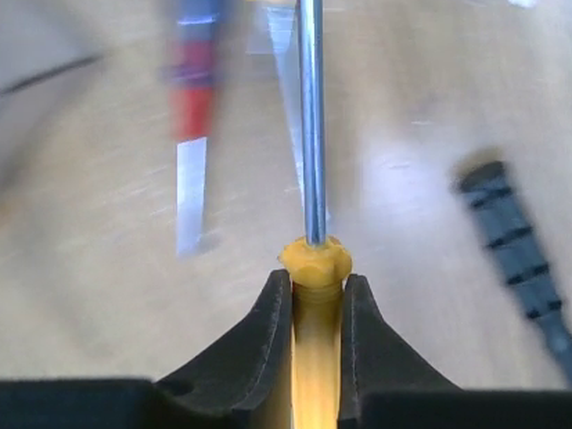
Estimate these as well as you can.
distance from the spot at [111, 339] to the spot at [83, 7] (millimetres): 163
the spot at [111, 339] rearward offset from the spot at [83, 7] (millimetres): 72
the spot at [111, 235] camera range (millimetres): 264
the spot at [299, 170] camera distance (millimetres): 233
